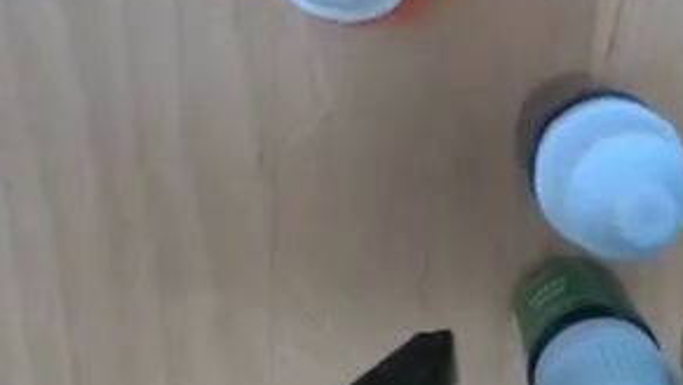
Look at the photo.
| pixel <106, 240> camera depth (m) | 0.123 |
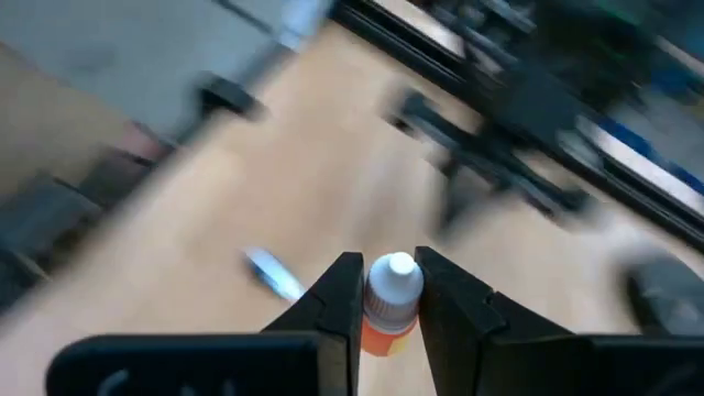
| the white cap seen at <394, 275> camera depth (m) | 0.092 |
